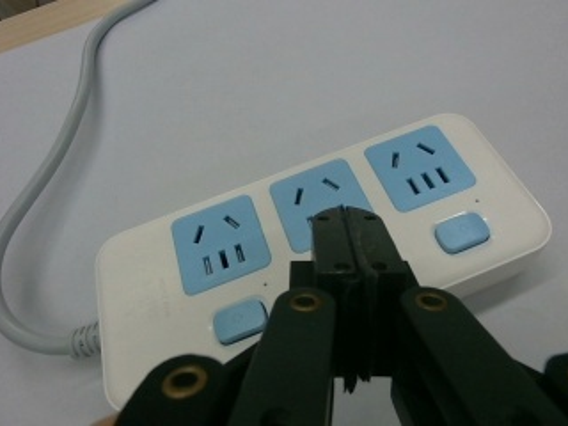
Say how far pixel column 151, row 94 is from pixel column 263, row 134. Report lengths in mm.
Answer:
Approximately 83 millimetres.
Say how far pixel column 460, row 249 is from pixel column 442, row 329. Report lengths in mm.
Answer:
Approximately 77 millimetres.
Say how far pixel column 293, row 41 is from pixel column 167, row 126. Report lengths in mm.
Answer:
Approximately 97 millimetres.
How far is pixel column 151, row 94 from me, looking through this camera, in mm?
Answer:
The depth is 244 millimetres.
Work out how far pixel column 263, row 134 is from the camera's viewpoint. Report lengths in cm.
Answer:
Close to 21.2 centimetres.
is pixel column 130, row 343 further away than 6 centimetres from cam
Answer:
yes
